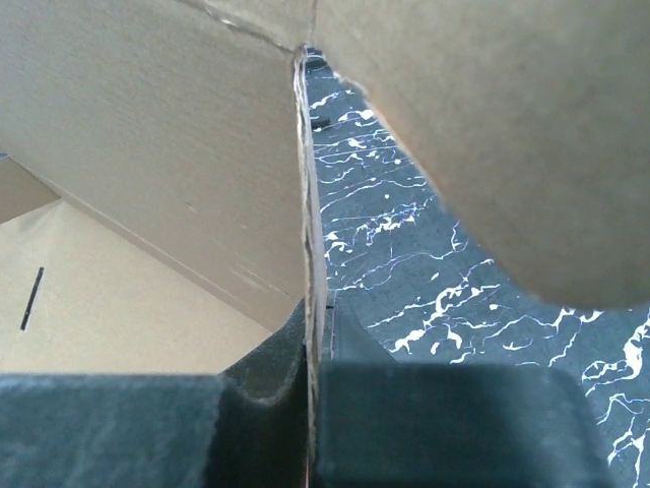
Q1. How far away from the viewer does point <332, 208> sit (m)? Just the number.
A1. 0.462

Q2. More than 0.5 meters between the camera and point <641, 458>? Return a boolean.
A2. False

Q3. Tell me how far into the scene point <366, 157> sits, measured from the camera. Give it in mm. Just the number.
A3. 492

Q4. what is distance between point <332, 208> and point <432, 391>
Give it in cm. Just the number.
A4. 43.2

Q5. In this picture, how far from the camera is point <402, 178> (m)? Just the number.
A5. 0.473

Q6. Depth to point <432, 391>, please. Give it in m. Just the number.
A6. 0.032

